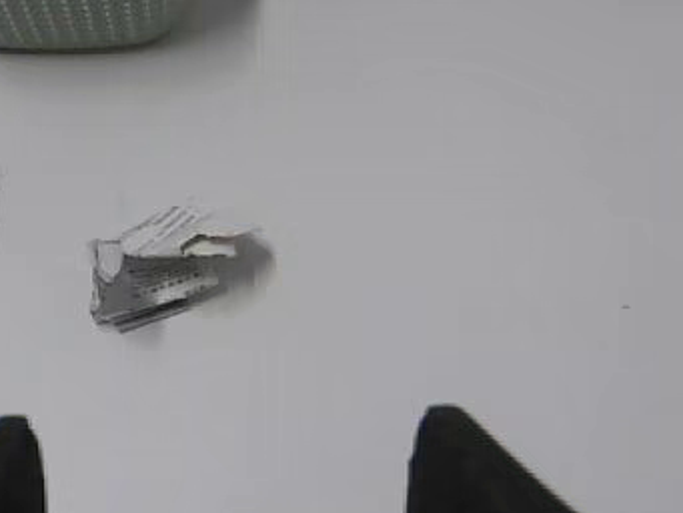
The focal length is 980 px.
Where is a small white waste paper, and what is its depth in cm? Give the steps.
Location: (161, 267)
Endpoints: (93, 296), (248, 227)
Size in pixels = √((248 - 93)² + (296 - 227)²) = 170 px
Real size ≈ 7.1 cm
Depth = focal length × real size / size in pixels = 980 × 7.1 / 170 = 40.9 cm
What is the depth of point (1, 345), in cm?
40.7
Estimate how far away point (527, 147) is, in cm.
45.8
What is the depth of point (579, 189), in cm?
44.1
